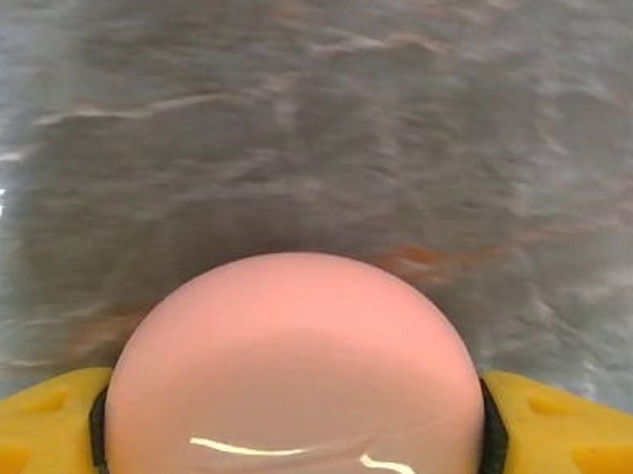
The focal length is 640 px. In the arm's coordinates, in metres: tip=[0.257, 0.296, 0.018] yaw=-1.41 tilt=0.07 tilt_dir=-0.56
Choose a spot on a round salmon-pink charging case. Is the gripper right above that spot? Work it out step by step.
Round salmon-pink charging case: pixel (295, 407)
Spot straight below the gripper: (303, 404)
Error right in the image ≈ -0.003 m
Error up in the image ≈ 0.015 m
Image right, in the arm's axes = (cos(yaw), sin(yaw)) = (cos(-1.41), sin(-1.41)) = (0.160, -0.987)
Image up, in the arm's axes = (-sin(yaw), cos(yaw)) = (0.987, 0.160)
Move = error right * image right + error up * image up = -0.003 * (0.160, -0.987) + 0.015 * (0.987, 0.160) = (0.014, 0.005) m
Target = tip + move = (0.257, 0.296) + (0.014, 0.005) = (0.271, 0.301) m
Distance to move = sqrt(0.014^2 + 0.005^2) = 0.015 m
Lined up (within 0.02 m)? 0.015 < 0.02, so yes
